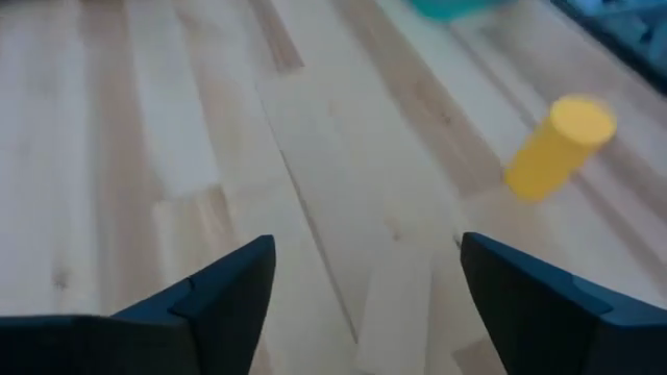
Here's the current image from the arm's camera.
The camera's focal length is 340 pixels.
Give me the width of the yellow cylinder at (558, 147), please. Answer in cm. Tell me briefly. The span of the yellow cylinder at (558, 147) from edge to edge is 2.9cm.
